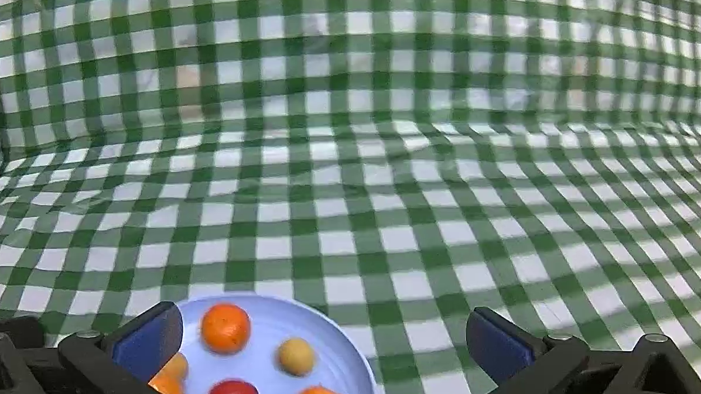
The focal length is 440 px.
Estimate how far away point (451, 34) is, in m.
0.58
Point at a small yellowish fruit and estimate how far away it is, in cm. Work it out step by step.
Location: (296, 358)
Endpoints: (277, 347), (314, 366)
Apparent size = √((314 − 277)² + (366 − 347)²) = 42 px
True size ≈ 3.0 cm
Distance = focal length × true size / apparent size = 440 × 3.0 / 42 = 31.4 cm
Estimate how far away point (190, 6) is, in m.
0.54
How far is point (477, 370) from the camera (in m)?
0.30
